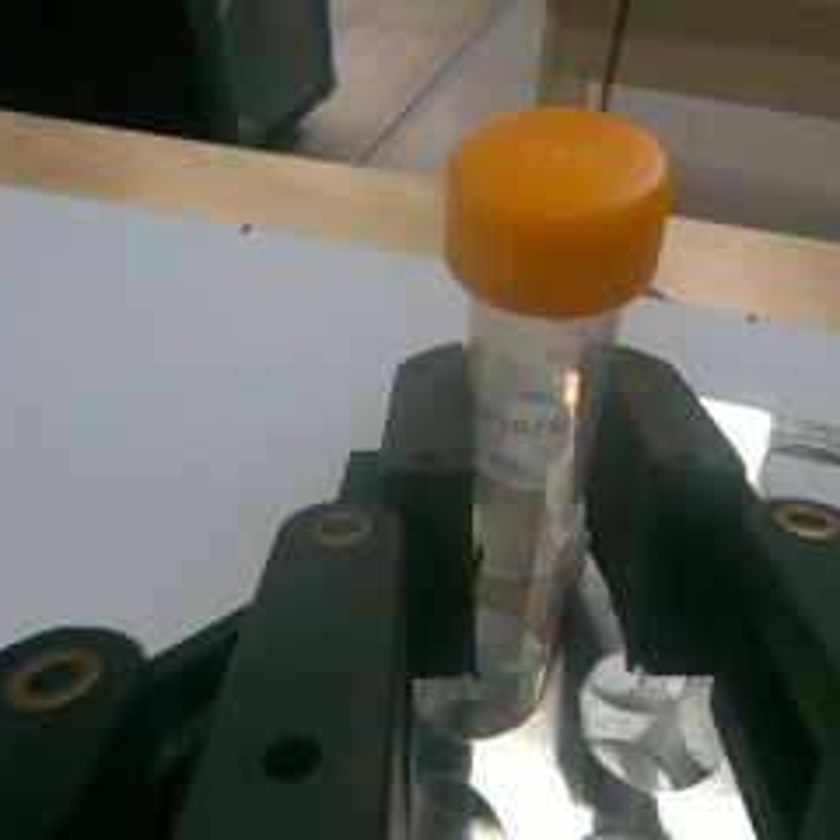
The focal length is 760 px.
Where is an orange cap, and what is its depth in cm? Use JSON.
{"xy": [561, 173], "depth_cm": 6.0}
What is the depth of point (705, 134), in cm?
202.3
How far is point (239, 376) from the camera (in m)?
0.25
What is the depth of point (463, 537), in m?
0.08
